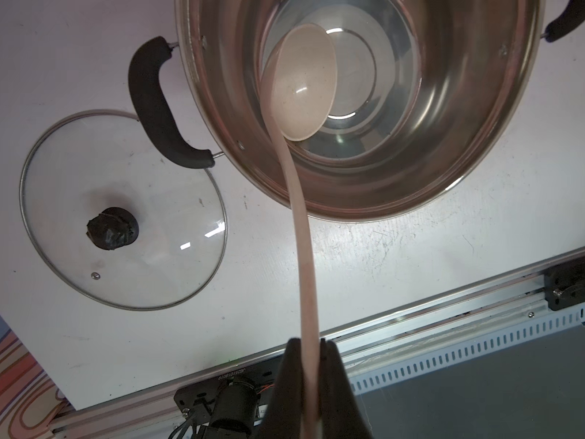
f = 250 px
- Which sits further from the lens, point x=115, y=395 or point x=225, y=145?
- Point x=115, y=395.
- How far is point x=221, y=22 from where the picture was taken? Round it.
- 21 centimeters.
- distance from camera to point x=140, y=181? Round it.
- 33 centimeters.
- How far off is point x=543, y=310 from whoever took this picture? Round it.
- 36 centimeters.
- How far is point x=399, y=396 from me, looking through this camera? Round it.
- 41 centimeters.
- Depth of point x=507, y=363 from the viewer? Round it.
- 39 centimeters.
